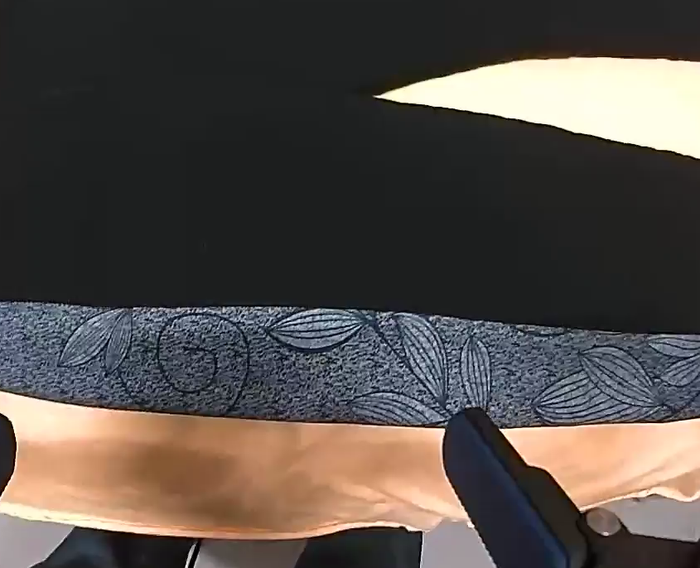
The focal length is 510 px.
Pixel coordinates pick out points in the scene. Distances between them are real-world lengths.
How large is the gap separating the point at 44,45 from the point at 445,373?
1.089 feet

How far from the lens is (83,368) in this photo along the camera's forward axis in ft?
0.841

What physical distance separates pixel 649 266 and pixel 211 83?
11.50 inches

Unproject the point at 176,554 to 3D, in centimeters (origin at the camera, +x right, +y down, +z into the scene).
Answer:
(-19.6, 33.8, 53.6)

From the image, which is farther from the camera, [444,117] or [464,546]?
[464,546]

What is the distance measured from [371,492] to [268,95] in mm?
251

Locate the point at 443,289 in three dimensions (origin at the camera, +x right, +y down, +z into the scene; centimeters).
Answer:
(5.1, 0.3, 27.3)

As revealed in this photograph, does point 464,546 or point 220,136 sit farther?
point 464,546

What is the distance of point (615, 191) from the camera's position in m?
0.287

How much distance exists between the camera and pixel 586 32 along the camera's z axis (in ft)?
0.999

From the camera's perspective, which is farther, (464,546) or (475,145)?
(464,546)

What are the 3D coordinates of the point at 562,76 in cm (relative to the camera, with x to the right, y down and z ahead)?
(15.0, -13.3, 30.1)

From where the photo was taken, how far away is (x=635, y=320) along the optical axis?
0.890 feet

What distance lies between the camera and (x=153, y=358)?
0.860ft

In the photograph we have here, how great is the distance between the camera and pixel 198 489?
285 mm

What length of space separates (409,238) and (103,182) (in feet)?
0.582

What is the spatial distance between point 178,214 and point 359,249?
0.101 meters

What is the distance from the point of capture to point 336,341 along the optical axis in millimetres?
269

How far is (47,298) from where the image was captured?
0.252 meters

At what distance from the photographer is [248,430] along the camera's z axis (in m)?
0.280

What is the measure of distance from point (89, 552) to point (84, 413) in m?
0.258
